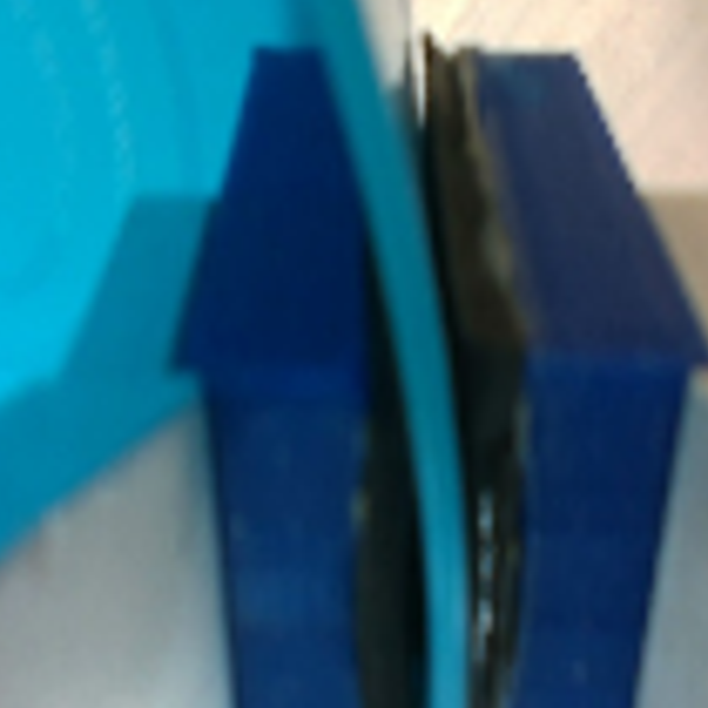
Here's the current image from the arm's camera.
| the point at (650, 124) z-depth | 7.3 inches |
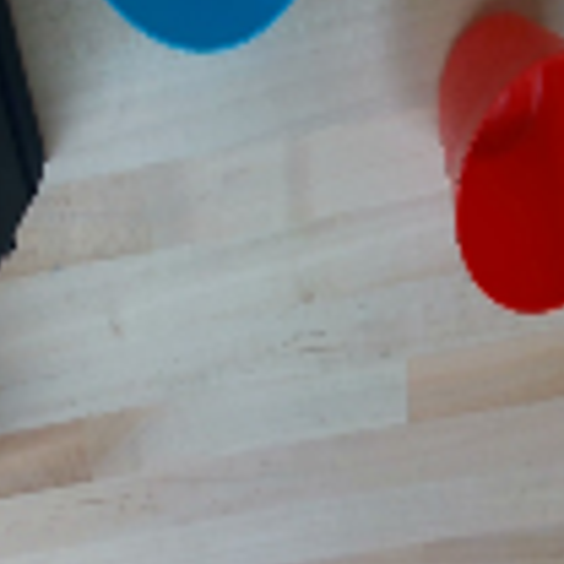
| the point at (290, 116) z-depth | 13.2 inches |
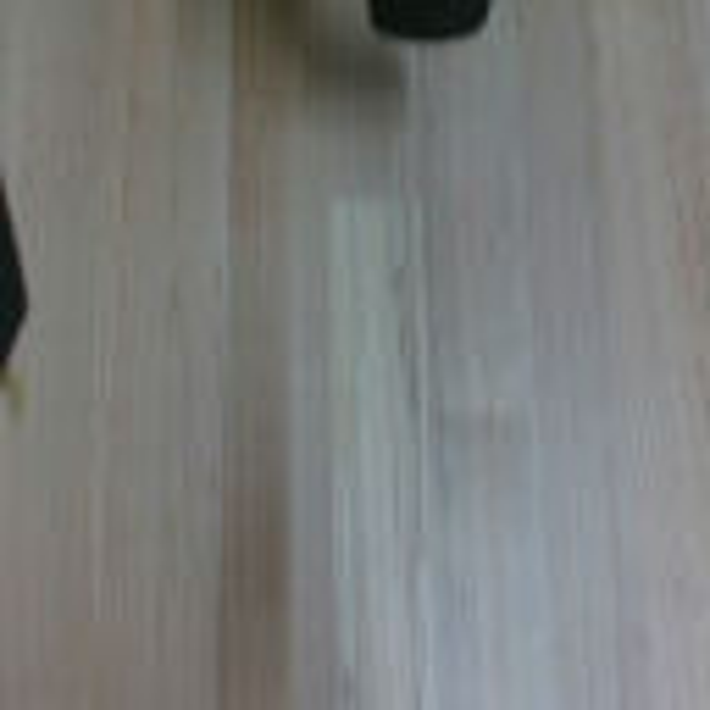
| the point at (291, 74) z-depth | 9.6 inches |
